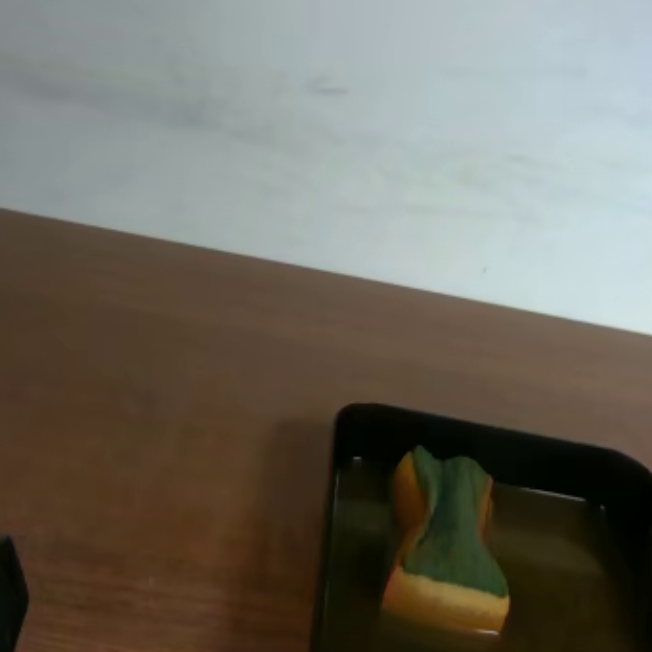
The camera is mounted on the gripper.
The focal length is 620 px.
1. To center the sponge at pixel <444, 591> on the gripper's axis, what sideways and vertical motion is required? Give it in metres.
right 0.051 / down 0.156
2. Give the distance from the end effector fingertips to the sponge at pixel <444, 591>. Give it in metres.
0.213
